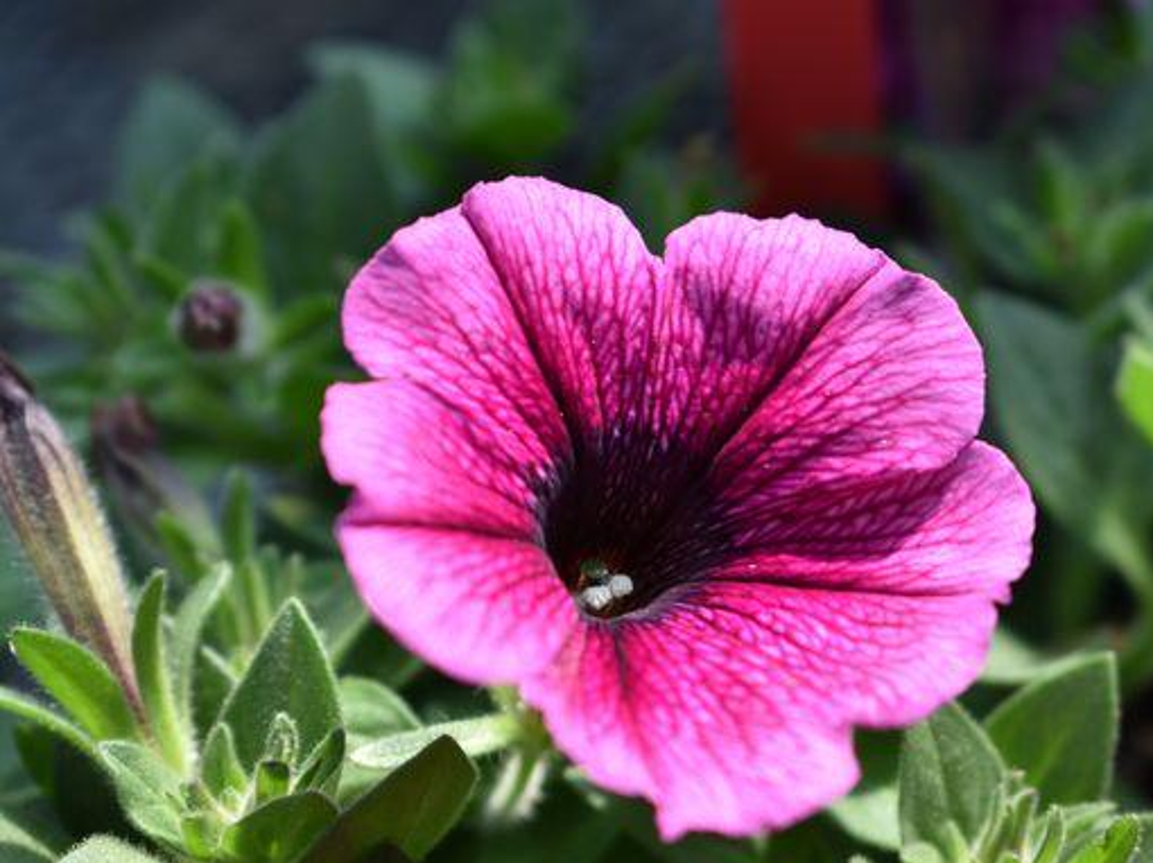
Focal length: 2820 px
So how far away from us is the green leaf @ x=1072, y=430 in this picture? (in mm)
378

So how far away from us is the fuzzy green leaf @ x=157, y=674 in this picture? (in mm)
290

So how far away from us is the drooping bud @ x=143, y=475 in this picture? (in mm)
329

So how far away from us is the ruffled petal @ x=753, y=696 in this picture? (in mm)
256

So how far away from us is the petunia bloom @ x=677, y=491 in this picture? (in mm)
288

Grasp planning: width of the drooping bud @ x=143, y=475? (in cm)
0.8

